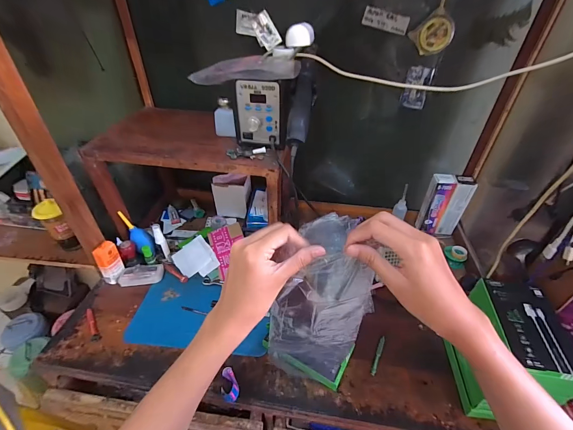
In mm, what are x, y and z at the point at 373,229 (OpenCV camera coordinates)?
(78, 13, 262)

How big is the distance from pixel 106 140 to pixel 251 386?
1.831 ft

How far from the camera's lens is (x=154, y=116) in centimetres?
67.4

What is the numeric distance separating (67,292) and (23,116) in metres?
1.09

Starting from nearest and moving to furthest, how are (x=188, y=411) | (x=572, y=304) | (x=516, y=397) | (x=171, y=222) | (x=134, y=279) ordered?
(x=516, y=397) < (x=188, y=411) < (x=572, y=304) < (x=134, y=279) < (x=171, y=222)

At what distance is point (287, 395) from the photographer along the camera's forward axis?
0.51m

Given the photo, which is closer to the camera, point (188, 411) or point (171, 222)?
point (188, 411)

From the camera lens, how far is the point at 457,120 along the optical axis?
75.0cm

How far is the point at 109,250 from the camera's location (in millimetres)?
642

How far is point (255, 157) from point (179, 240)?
14.57 inches

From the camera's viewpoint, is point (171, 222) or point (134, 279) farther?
point (171, 222)

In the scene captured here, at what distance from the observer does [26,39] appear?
695mm

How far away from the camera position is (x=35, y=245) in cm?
76.6

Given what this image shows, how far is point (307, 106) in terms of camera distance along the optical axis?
51.7 cm

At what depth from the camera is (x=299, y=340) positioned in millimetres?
552

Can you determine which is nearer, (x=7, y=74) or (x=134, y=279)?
(x=7, y=74)

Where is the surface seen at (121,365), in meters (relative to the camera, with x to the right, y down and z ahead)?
(-0.313, 0.285, 0.550)

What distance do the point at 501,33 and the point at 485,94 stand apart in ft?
0.42

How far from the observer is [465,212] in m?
0.79

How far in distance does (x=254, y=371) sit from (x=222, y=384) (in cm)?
6.0

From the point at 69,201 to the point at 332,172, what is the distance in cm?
75.7

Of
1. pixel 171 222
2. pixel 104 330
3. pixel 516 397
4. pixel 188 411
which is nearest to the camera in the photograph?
pixel 516 397

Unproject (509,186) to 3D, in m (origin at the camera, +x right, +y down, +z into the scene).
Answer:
(0.547, -0.070, 0.711)
